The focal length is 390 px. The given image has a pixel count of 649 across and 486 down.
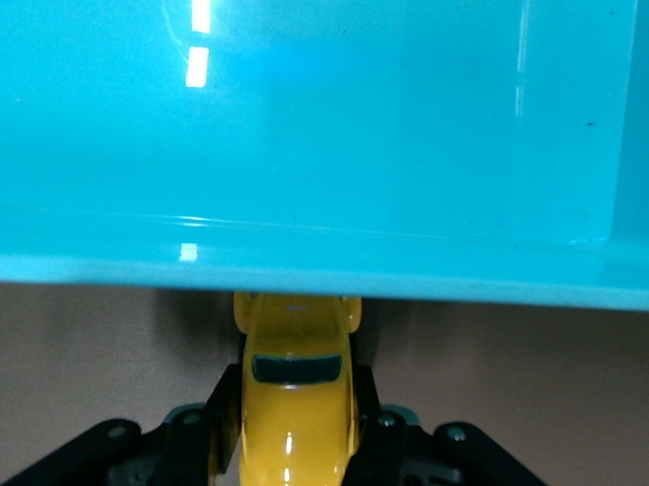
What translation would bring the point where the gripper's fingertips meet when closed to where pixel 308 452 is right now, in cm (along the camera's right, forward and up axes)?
(0.5, -3.7, -0.8)

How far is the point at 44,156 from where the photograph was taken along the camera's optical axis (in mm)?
150

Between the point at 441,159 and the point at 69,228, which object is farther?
the point at 441,159

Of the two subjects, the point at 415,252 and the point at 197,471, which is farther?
the point at 415,252

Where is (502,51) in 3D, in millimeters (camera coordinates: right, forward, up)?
(78, 173, 86)

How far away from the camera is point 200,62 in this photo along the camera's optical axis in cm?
15.6

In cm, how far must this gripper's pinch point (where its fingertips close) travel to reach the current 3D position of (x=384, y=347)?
4.0

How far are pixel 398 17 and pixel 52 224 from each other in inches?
6.36

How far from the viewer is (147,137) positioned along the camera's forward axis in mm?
155

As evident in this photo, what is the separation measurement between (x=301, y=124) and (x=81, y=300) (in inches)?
4.47

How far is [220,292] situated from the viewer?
0.534 feet

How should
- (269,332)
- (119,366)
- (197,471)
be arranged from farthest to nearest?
1. (119,366)
2. (269,332)
3. (197,471)

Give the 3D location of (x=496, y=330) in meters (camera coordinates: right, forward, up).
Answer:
(0.078, 0.179, -0.039)

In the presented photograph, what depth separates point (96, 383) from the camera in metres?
0.157

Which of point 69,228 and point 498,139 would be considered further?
point 498,139

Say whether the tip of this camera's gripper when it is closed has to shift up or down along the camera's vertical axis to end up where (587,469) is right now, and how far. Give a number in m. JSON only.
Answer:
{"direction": "down", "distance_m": 0.049}

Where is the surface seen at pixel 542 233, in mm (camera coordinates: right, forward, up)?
(99, 179, 5)

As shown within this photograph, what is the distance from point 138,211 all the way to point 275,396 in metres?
0.090

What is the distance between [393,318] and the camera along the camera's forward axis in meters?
0.173

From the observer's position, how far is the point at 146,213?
15.6 cm

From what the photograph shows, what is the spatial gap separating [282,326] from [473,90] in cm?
13.0

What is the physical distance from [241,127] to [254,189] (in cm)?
2.6

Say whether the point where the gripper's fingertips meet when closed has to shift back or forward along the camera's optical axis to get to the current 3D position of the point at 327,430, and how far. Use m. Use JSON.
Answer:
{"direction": "back", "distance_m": 0.035}

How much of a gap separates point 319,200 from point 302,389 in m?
0.075

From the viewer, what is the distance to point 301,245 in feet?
0.505

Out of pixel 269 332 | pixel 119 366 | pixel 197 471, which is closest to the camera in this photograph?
pixel 197 471

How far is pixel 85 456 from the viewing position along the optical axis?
100 mm
